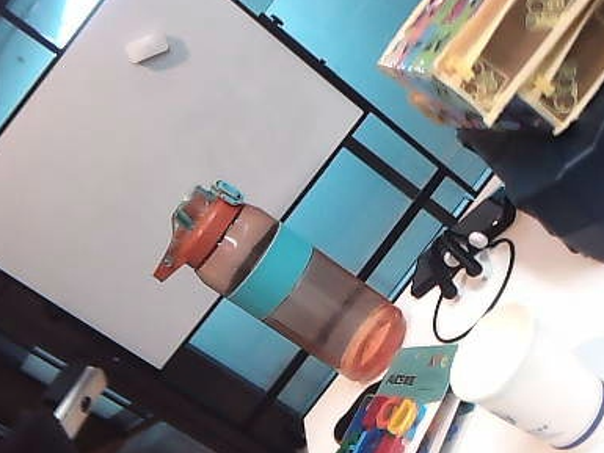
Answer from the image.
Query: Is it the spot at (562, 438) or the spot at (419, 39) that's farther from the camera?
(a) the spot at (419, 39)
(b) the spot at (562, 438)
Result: a
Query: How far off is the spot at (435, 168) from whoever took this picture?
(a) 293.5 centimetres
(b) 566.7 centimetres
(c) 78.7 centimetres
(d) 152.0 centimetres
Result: a
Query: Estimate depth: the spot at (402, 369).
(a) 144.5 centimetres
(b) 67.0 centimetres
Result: b
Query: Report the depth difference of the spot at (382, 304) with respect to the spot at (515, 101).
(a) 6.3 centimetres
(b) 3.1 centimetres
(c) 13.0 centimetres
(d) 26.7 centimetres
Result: d
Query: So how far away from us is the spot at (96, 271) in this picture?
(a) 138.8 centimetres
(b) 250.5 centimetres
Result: b
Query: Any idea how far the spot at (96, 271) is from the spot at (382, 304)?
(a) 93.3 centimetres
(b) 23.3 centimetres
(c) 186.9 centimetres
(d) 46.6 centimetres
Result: c
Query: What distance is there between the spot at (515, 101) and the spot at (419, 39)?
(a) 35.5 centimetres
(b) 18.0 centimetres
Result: b
